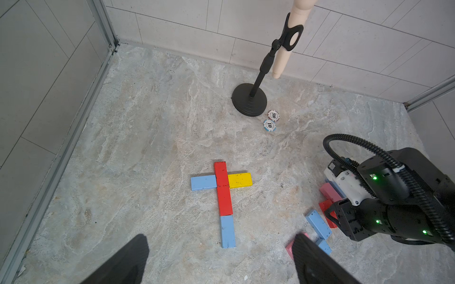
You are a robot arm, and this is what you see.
How far do I shift left or right to line up with the yellow block at <239, 179> (centimetres)? right: 4.4
does the gripper need to shift left to line up with the red block at <326, 204> no
How far to the side of the end effector does the light blue block at <206, 181> lie (centimetres)? left: 3.4
gripper pushed 40 centimetres where it points... still short of the yellow block at <239, 179>? no
